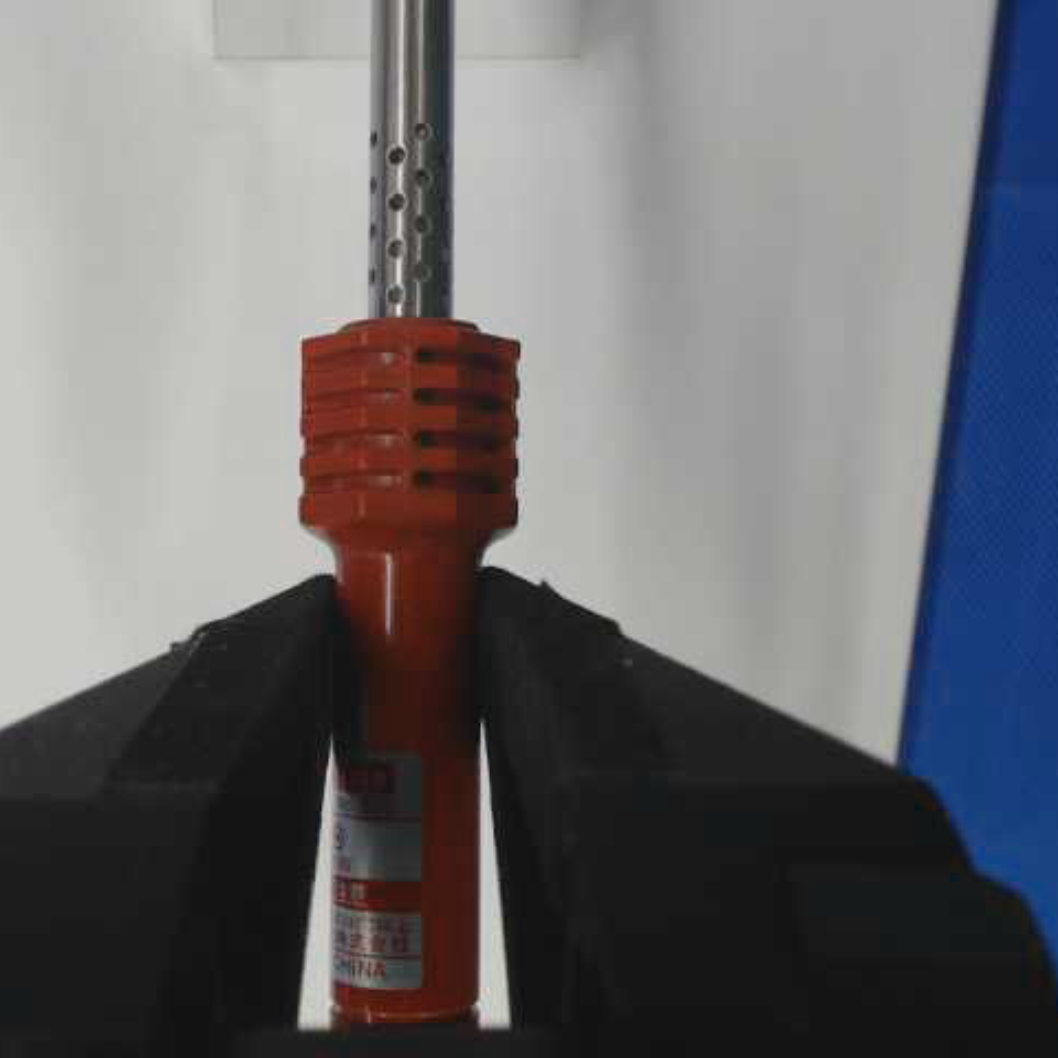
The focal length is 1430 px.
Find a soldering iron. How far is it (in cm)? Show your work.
Pixel: (406, 552)
Edge pixels: (301, 512), (515, 515)
Size in pixels = sqrt((515 - 301)**2 + (515 - 512)**2) = 214 px
Physical size ~ 2.3 cm
Depth = focal length * physical size / size in pixels = 1430 * 2.3 / 214 = 15.4 cm
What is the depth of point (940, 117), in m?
0.244
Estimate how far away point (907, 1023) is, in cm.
7.0
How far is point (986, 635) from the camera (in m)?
0.285
